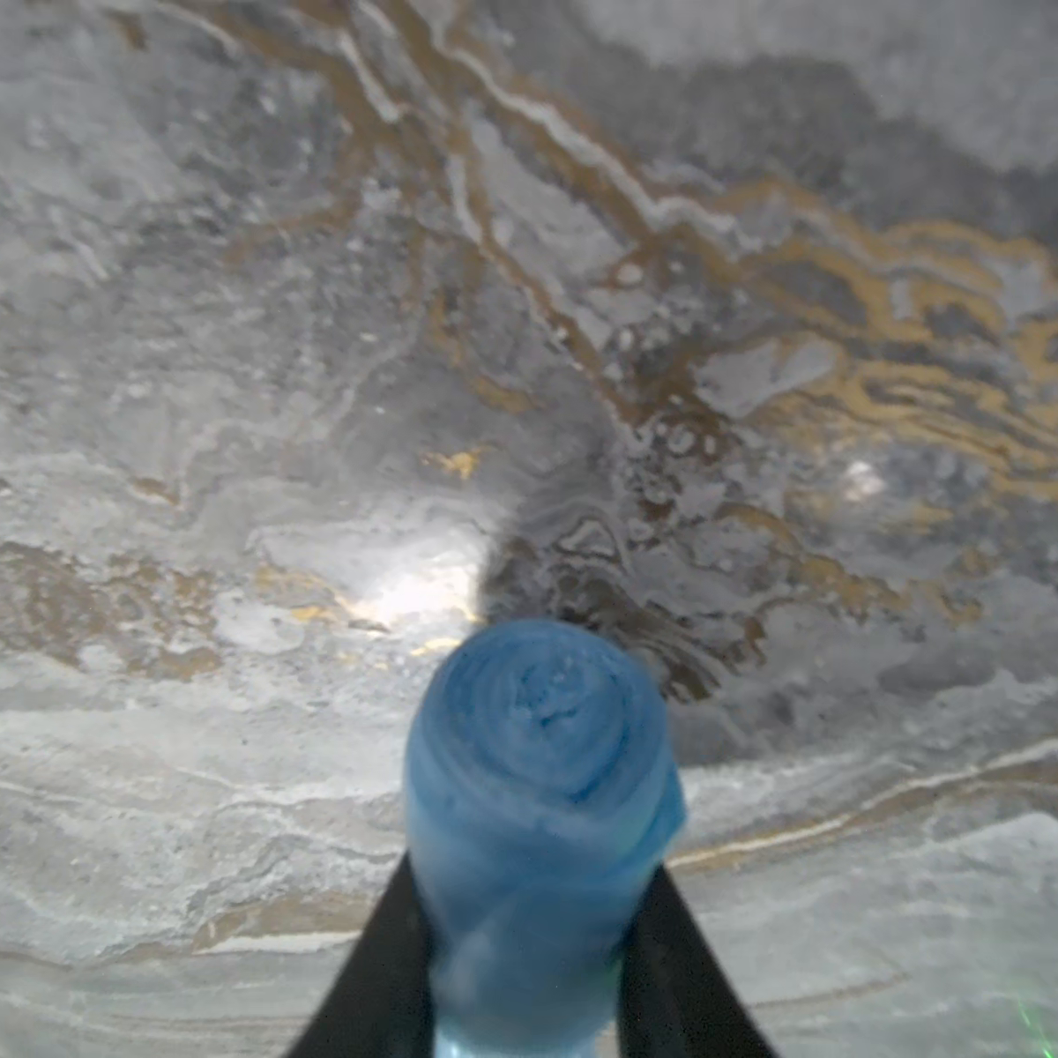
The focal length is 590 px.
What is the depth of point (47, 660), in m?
0.12
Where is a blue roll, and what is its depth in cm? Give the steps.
Location: (592, 773)
Edges: (407, 837), (673, 837)
Apparent span = 673 - 407 = 266 px
Actual span ≈ 3.4 cm
Distance = focal length * actual span / apparent span = 590 * 3.4 / 266 = 7.5 cm
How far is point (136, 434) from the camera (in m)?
0.10
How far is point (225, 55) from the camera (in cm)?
7.1
